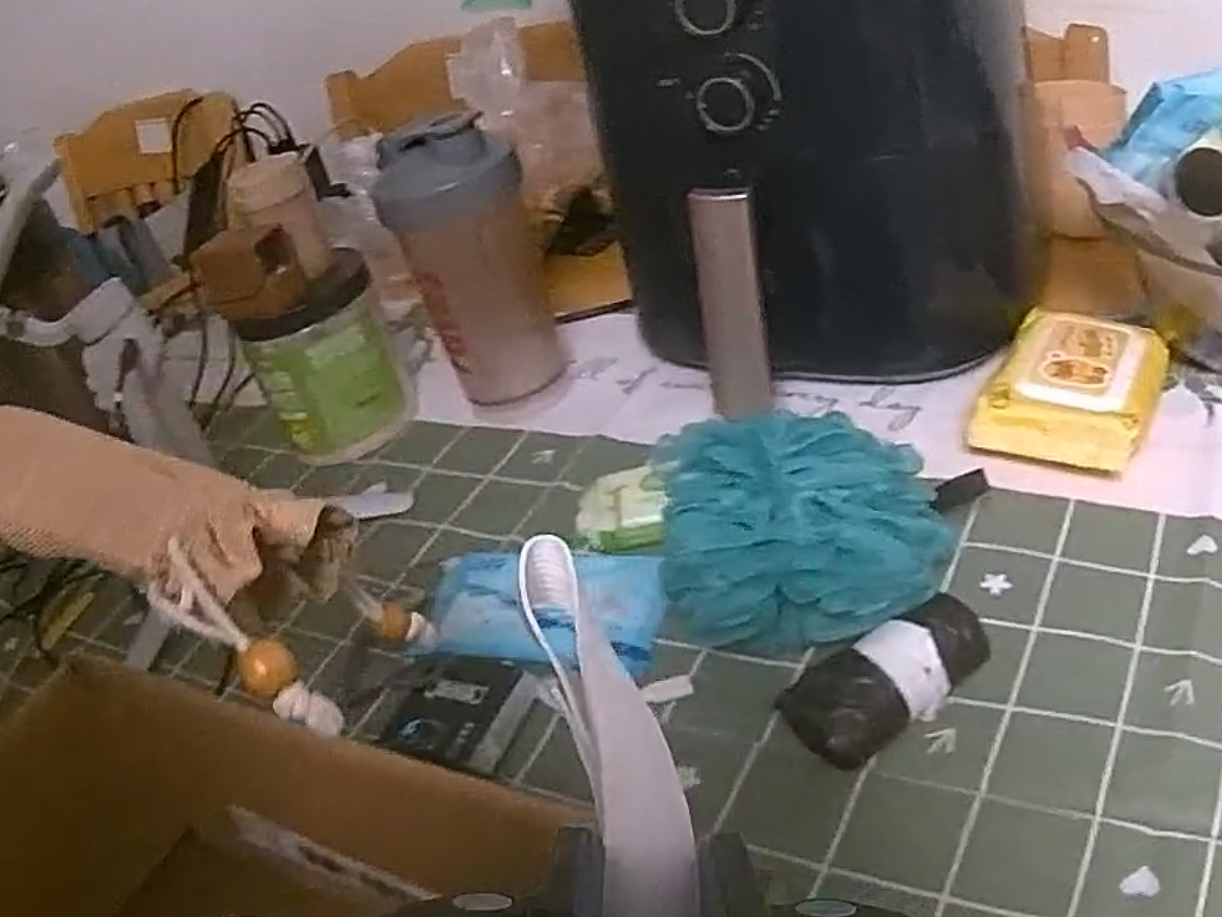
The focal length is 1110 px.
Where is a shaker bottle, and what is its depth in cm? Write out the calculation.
Pixel: (474, 260)
Edges: (417, 286), (533, 230)
Apparent size = sqrt((533 - 417)^2 + (286 - 230)^2) = 129 px
Real size: about 7.8 cm
Distance = focal length * real size / apparent size = 1110 * 7.8 / 129 = 67.1 cm
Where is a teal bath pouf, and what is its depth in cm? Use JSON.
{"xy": [797, 529], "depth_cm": 43.6}
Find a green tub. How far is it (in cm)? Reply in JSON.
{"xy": [325, 349], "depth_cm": 67.0}
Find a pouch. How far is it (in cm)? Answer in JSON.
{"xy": [105, 489], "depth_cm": 24.2}
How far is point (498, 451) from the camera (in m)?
0.689
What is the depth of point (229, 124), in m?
1.255
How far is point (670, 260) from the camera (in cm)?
64.7
